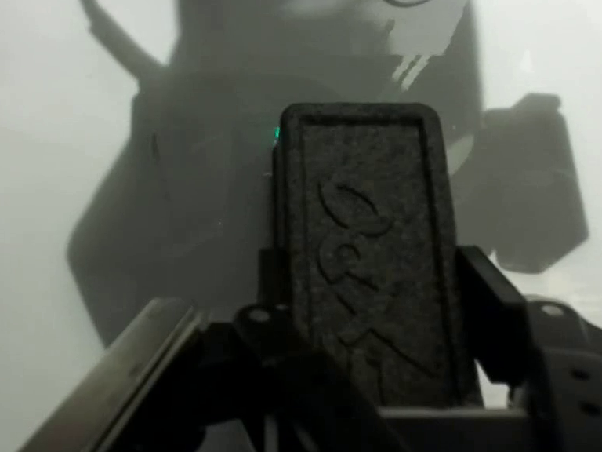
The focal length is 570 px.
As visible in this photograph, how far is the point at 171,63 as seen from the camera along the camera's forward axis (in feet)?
0.787

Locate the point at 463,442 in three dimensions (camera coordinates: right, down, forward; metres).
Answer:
(0.025, 0.034, 0.091)

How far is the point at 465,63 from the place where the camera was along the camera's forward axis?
230 millimetres

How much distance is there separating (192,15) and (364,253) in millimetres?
145

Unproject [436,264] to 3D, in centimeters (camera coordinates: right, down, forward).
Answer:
(3.7, 1.1, 15.8)

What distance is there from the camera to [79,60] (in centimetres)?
24.0

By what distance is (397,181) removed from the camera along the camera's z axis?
0.170 meters

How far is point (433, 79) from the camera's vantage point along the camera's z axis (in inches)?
9.07

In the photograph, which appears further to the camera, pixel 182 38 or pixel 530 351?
pixel 182 38

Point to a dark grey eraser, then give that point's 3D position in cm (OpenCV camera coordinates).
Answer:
[371,201], at (2.0, -0.7, 16.6)

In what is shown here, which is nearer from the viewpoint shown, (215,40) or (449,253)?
(449,253)

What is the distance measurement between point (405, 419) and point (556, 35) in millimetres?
189

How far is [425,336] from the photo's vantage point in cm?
14.8

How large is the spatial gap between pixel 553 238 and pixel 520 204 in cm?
1.6

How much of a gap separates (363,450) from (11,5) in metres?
0.247

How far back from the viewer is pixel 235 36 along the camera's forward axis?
0.241 meters

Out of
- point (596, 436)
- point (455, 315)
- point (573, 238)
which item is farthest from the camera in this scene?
point (573, 238)

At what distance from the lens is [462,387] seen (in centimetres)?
14.3
